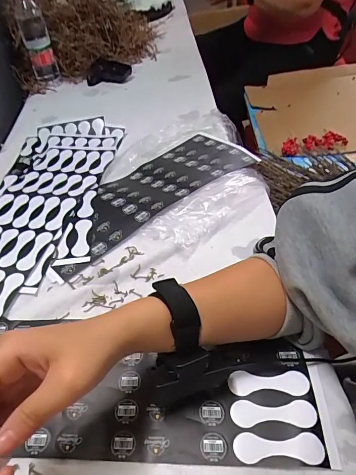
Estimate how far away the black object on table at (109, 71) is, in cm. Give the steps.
Edges: (87, 72), (131, 68)
Physical span ≈ 12.3 cm
Span in pixels = sqrt((131 - 87)^2 + (72 - 68)^2) = 44 px
Focal length ≈ 350 px
Depth = focal length * physical span / span in pixels = 350 * 12.3 / 44 = 97.8 cm
